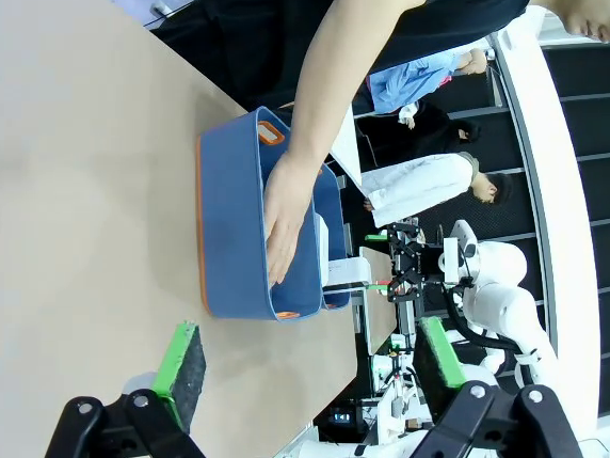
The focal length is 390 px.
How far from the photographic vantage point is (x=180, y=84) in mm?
482

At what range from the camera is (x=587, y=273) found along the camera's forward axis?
12.107ft

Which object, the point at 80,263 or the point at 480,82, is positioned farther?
the point at 480,82

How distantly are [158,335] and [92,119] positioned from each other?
0.235 meters

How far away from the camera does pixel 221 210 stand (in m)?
0.475

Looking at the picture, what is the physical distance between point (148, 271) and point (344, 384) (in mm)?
756

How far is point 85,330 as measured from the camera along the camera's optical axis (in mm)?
296

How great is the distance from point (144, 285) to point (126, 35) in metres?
0.288

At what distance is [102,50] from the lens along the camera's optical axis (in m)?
0.347

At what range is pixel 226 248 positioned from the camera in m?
0.463

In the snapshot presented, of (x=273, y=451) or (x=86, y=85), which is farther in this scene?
(x=273, y=451)

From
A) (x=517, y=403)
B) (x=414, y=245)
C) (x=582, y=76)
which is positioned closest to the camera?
(x=517, y=403)

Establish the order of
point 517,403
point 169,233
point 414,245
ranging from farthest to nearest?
point 414,245 > point 169,233 > point 517,403

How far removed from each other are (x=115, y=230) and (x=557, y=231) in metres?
4.665

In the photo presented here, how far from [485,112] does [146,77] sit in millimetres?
4569

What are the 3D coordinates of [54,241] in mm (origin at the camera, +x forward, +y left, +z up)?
(279, 211, -11)

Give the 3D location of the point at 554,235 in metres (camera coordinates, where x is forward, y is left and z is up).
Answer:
(3.846, -2.886, -0.078)

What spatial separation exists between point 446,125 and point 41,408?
315.6cm

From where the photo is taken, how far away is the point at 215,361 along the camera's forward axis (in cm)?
48.1

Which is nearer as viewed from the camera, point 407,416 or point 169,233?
point 169,233

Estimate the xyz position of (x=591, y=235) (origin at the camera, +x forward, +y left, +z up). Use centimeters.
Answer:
(366.4, -335.5, -8.0)

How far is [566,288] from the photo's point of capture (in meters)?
3.797

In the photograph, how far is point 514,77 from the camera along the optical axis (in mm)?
3920
